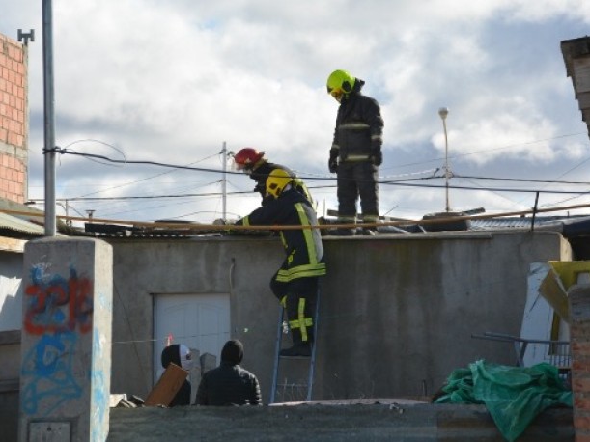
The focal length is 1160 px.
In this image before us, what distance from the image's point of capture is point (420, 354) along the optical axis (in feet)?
41.5

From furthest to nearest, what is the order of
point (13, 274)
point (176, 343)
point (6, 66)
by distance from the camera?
point (6, 66), point (13, 274), point (176, 343)

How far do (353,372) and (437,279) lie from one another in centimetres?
138

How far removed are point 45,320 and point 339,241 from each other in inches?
219

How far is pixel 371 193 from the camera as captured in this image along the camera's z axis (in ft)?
44.8

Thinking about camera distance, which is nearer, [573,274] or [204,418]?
[204,418]

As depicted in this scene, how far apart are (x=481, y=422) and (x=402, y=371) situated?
5.32 m

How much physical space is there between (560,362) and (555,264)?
940 millimetres

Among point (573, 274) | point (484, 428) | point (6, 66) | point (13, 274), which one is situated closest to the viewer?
point (484, 428)

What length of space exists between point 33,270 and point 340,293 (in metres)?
5.54

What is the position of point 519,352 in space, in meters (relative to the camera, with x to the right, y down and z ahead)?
(2.25, 1.32, 11.59)

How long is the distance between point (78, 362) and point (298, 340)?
16.1 ft

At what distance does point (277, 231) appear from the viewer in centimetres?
1290

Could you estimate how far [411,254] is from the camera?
12.7 m

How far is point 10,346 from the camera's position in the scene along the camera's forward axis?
329 inches

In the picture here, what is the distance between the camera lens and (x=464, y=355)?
12.5 meters

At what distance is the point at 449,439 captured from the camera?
7412mm

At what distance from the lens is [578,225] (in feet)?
47.7

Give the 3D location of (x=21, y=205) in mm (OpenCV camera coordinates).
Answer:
(-4488, -262, 19038)

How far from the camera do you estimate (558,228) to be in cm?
1431

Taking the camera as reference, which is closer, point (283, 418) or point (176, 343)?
point (283, 418)

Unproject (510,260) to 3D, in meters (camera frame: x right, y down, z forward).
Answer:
(2.33, 0.42, 12.53)

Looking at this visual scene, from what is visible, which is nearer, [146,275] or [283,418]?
[283,418]
